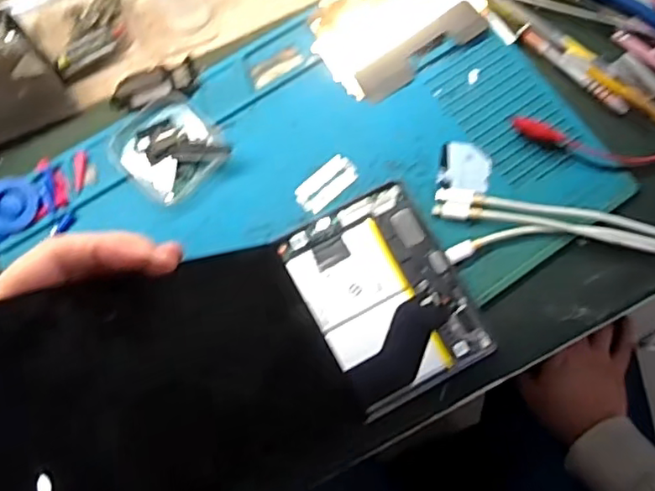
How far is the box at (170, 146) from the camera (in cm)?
40.8
